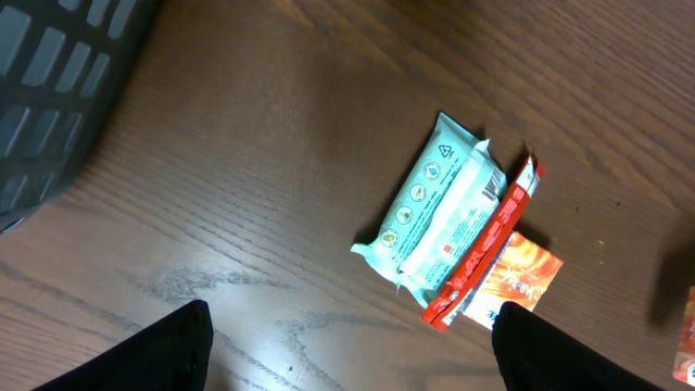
Relative to my fingers, the teal packet is on my right.
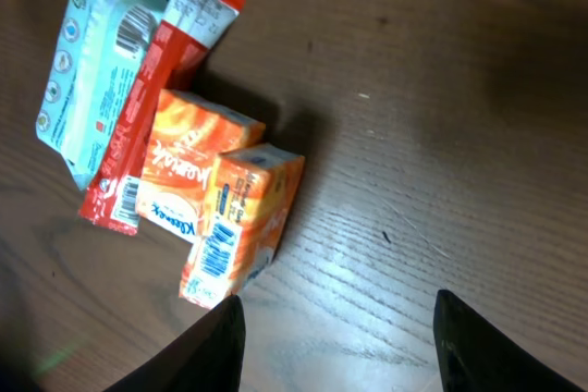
Relative to my fingers, the teal packet at (109, 47) is on my left.
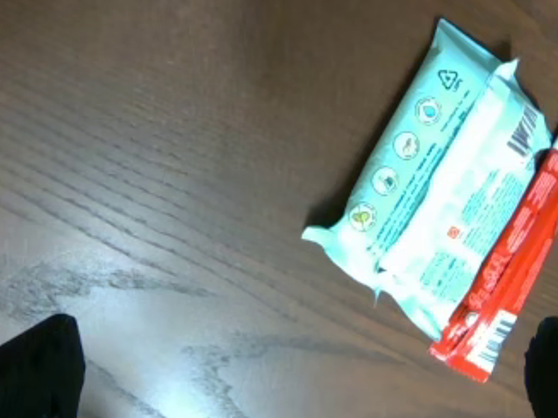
Relative to my fingers, the teal packet is on my right.
